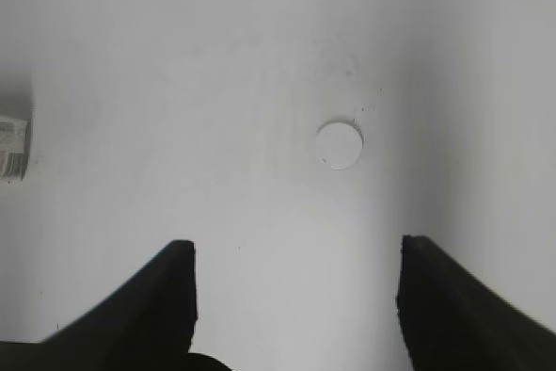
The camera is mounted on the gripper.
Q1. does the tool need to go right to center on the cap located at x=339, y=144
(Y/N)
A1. Y.

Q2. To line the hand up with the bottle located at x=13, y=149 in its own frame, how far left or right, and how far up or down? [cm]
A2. Move the gripper 23.3 centimetres left and 6.6 centimetres down.

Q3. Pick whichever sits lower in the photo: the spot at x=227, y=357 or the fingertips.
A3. In the photo, the spot at x=227, y=357 appears lower than the fingertips.

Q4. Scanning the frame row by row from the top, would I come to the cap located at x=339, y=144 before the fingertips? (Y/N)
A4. Y.

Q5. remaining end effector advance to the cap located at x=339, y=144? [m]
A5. 0.252 metres ahead.

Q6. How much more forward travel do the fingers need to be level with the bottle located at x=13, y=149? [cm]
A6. Something like 27.0 centimetres.

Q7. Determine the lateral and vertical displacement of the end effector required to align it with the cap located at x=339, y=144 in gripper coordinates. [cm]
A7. The in-plane displacement from the gripper axis to the cap located at x=339, y=144 amounts to 3.7 centimetres right and 5.8 centimetres down.

